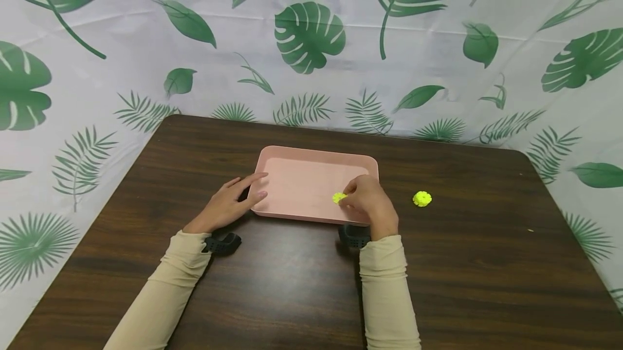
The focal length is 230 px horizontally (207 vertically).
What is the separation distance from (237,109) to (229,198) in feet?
1.003

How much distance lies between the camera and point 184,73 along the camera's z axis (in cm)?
55.2

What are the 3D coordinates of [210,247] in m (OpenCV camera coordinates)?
(-0.172, 0.139, 0.405)

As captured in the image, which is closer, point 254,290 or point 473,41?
point 254,290

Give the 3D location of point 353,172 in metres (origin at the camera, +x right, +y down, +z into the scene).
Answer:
(0.112, -0.009, 0.578)

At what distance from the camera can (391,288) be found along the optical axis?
34.2 centimetres

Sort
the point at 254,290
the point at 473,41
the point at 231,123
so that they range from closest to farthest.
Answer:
the point at 254,290 < the point at 473,41 < the point at 231,123

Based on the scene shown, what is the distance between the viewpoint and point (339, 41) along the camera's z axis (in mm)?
483

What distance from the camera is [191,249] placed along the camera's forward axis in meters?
0.375

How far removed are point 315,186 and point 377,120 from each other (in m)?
0.286

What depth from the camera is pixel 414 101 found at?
23.52 inches

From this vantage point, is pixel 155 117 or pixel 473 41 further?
pixel 155 117

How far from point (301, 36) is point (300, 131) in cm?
26.2

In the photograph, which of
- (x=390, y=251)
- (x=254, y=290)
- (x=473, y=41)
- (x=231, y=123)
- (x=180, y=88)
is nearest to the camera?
(x=390, y=251)

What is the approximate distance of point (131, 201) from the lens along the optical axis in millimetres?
489

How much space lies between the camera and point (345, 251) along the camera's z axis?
1.492 ft

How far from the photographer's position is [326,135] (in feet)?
2.205

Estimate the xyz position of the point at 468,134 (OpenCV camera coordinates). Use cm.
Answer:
(47.0, -13.4, 68.3)

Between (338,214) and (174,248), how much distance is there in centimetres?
30.9

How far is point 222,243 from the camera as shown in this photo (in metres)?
0.413

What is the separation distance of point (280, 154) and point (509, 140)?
0.677m

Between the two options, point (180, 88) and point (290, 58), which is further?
point (180, 88)

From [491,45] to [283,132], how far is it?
0.514m
